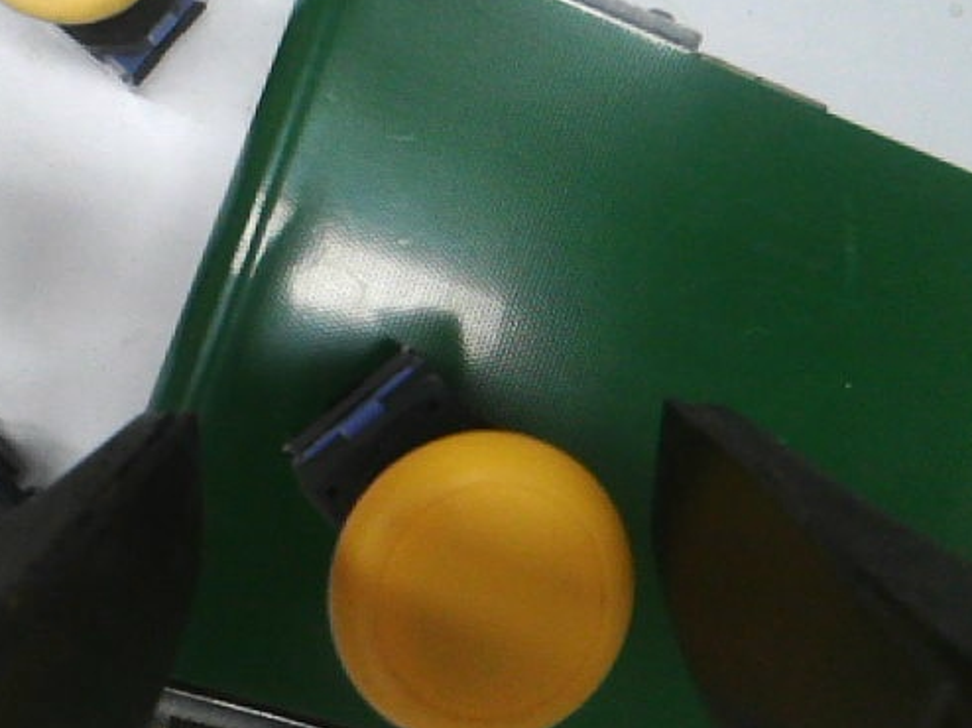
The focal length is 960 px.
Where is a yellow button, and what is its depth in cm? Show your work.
Pixel: (481, 569)
Opposite edges: (331, 589), (632, 589)
Size in the image = 632 - 331 = 301 px
True size ~ 3.8 cm
Depth = focal length * true size / size in the image = 960 * 3.8 / 301 = 12.1 cm
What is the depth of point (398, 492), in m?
0.121
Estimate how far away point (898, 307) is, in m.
0.208
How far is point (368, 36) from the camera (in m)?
0.188
